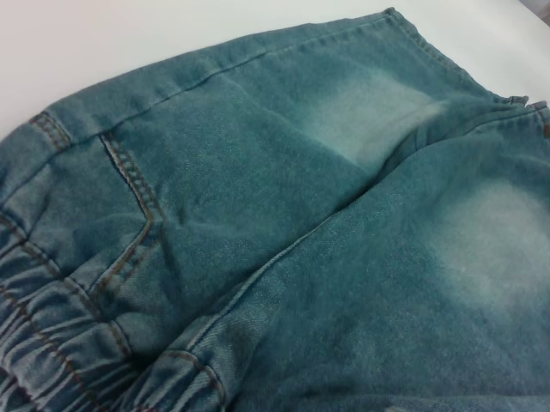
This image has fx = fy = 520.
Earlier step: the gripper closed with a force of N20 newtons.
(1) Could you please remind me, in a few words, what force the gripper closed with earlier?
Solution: N20 newtons
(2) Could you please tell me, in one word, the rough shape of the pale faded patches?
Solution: Oval
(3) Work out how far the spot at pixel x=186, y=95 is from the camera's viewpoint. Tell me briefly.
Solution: The spot at pixel x=186, y=95 sits 31.6 cm from the camera.
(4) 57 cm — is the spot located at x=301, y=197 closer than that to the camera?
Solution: Yes
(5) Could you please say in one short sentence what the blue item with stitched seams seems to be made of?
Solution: It seems to be made of denim.
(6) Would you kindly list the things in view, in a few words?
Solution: Blue denim pants, white surface
